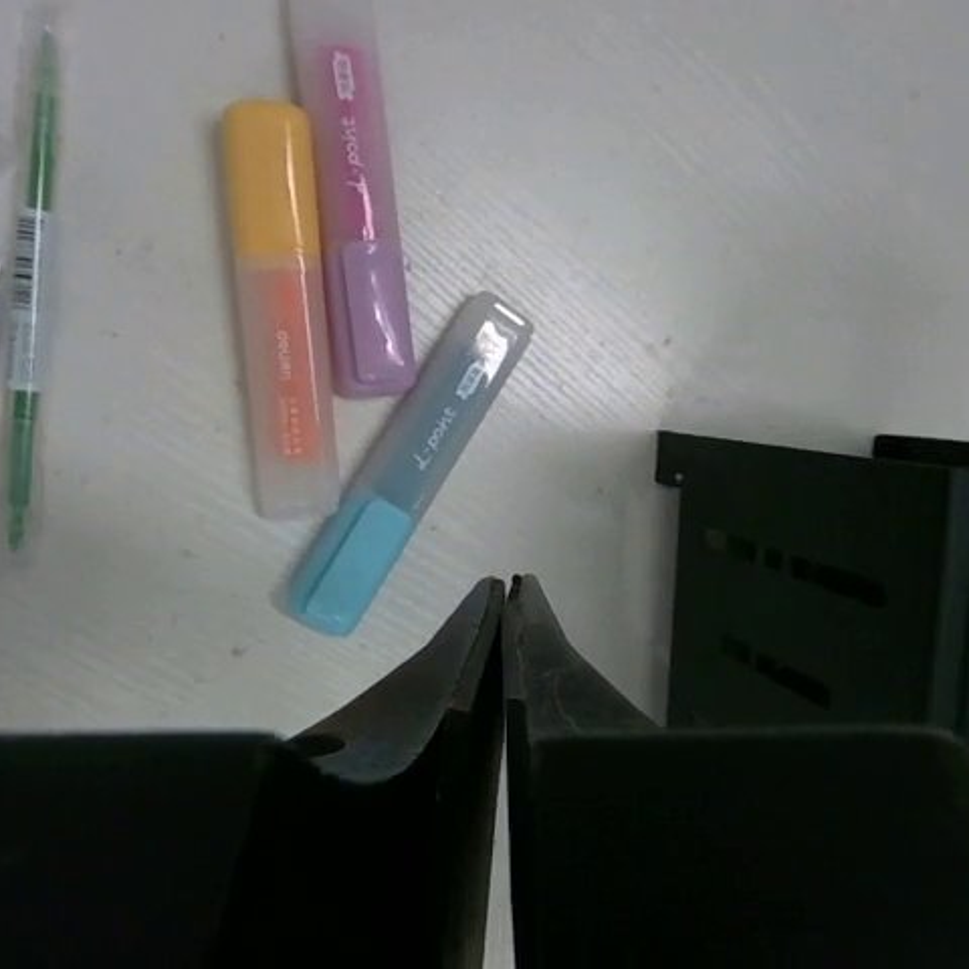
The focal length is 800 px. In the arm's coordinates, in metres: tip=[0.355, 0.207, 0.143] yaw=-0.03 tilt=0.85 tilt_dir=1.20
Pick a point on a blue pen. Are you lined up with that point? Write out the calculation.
Blue pen: at (360, 544)
Spot straight below the gripper: (404, 527)
Offset right in the image ≈ -0.014 m
Offset up in the image ≈ -0.003 m
Image right, in the arm's axes = (cos(yaw), sin(yaw)) = (cos(-0.03), sin(-0.03)) = (1.000, -0.030)
Image up, in the arm's axes = (-sin(yaw), cos(yaw)) = (0.030, 1.000)
Move = offset right * image right + offset up * image up = -0.014 * (1.000, -0.030) + (-0.003) * (0.030, 1.000) = (-0.014, -0.003) m
New position = tip + move = (0.355, 0.207) + (-0.014, -0.003) = (0.341, 0.204) m
Length of the move = sqrt((-0.014)^2 + (-0.003)^2) = 0.014 m
Lined up (within 0.02 m)? 0.014 < 0.02, so yes
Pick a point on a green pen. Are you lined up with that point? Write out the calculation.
Green pen: at (33, 261)
Spot straight below the gripper: (404, 527)
Offset right in the image ≈ -0.097 m
Offset up in the image ≈ 0.076 m
Image right, in the arm's axes = (cos(yaw), sin(yaw)) = (cos(-0.03), sin(-0.03)) = (1.000, -0.030)
Image up, in the arm's axes = (-sin(yaw), cos(yaw)) = (0.030, 1.000)
Move = offset right * image right + offset up * image up = -0.097 * (1.000, -0.030) + 0.076 * (0.030, 1.000) = (-0.095, 0.079) m
New position = tip + move = (0.355, 0.207) + (-0.095, 0.079) = (0.260, 0.286) m
Length of the move = sqrt((-0.095)^2 + 0.079^2) = 0.124 m
Lined up (within 0.02 m)? 0.124 >= 0.02, so no
